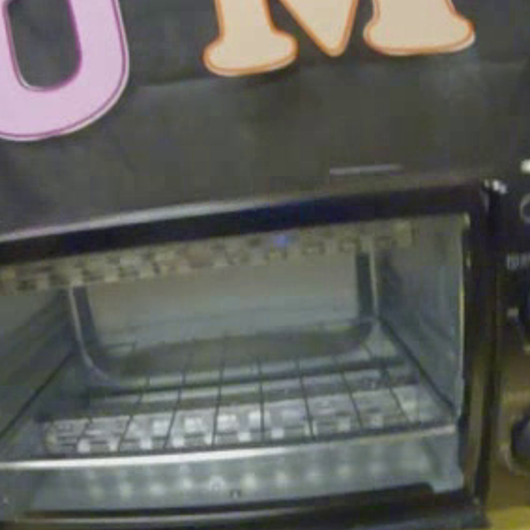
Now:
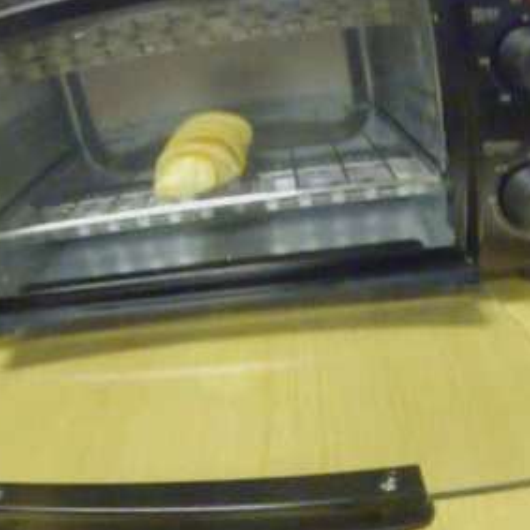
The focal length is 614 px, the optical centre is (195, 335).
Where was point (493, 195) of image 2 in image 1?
[506, 443]
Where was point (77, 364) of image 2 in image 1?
out of view
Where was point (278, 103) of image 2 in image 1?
[281, 311]
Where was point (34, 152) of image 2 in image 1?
[38, 362]
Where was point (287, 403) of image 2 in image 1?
out of view
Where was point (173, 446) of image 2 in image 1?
out of view
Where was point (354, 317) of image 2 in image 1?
out of view
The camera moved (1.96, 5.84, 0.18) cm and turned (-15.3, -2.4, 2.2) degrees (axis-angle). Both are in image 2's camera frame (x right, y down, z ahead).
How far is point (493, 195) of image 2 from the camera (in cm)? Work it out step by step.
Match in image 1: (506, 443)
Lens distortion: too large to triangulate
Depth ≈ 27.0 cm
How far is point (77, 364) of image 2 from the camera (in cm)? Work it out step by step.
Match in image 1: out of view, so can't triangulate
Depth ≈ 34.0 cm
